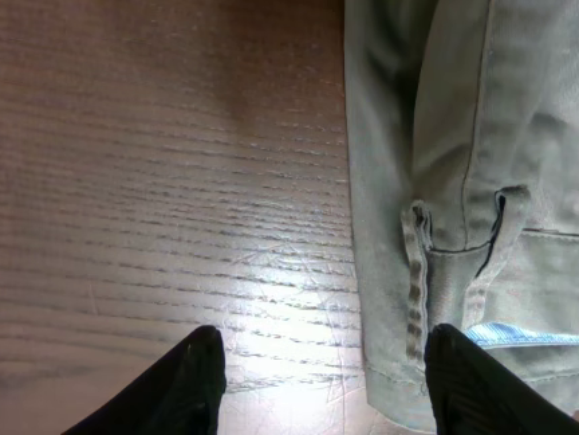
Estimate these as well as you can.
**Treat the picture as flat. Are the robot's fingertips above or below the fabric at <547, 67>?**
below

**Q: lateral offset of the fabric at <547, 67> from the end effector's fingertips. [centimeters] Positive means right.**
7.4

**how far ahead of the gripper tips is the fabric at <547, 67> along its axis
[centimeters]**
7.7

